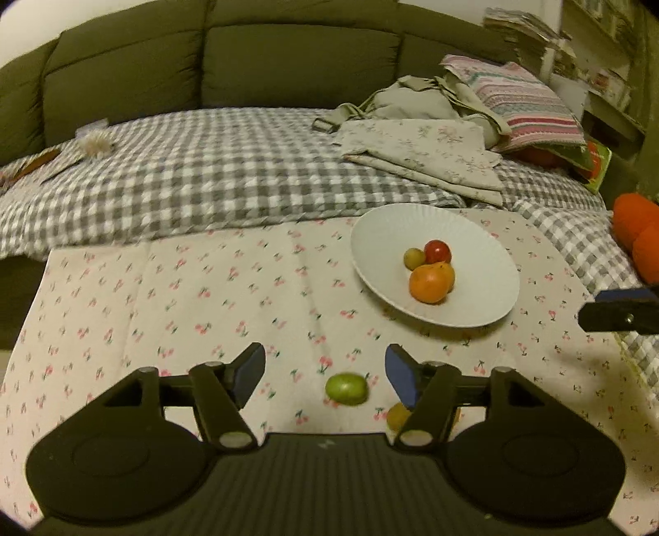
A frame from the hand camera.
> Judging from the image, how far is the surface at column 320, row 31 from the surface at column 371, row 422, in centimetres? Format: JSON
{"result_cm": 92.5}
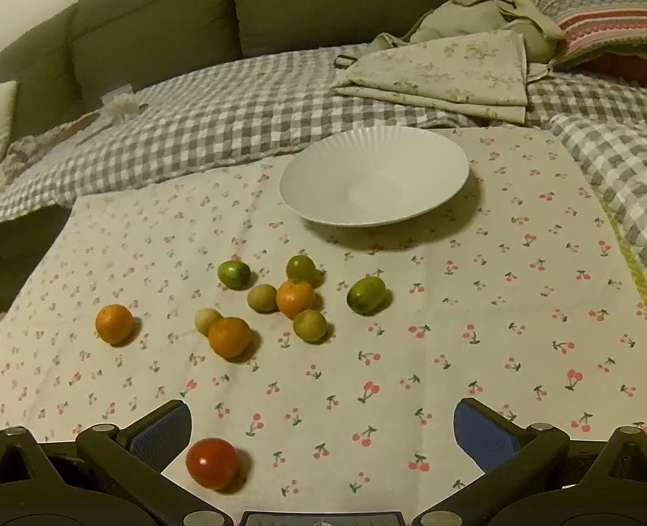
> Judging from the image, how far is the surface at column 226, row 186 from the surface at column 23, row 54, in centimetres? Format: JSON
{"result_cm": 125.2}
